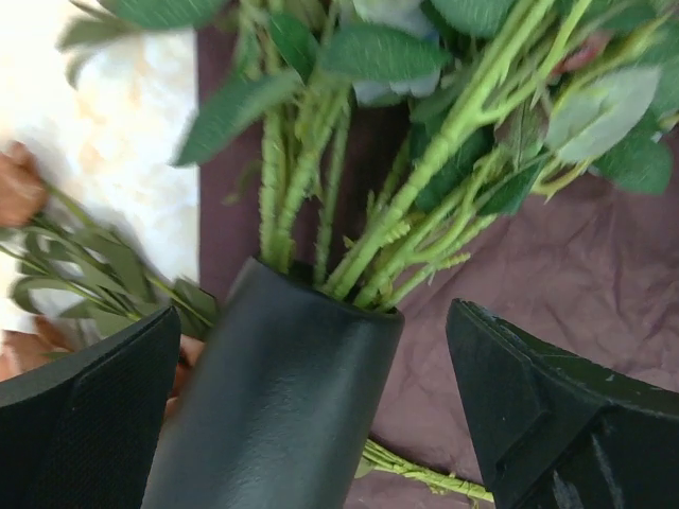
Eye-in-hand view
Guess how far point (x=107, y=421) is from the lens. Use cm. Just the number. 9.4
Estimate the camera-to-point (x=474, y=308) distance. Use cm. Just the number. 14.3
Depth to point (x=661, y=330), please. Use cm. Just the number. 24.6
